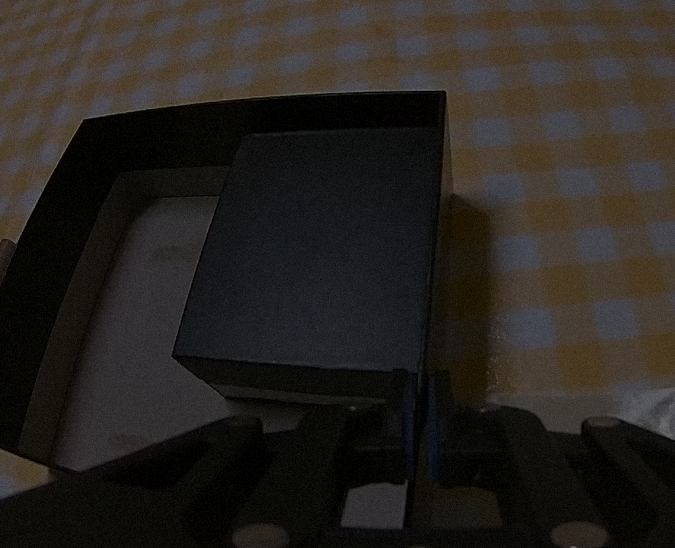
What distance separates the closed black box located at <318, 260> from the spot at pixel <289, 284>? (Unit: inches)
Just about 0.6 inches.

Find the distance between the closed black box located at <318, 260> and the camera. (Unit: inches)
8.0 inches.

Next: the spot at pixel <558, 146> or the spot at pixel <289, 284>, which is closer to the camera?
the spot at pixel <289, 284>

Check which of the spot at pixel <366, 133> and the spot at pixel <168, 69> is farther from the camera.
The spot at pixel <168, 69>.

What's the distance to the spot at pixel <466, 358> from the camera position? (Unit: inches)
I'd say 8.8 inches.

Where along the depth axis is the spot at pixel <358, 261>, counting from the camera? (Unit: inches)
Estimated at 7.8 inches.

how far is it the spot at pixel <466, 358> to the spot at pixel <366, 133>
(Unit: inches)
They're about 4.1 inches apart.

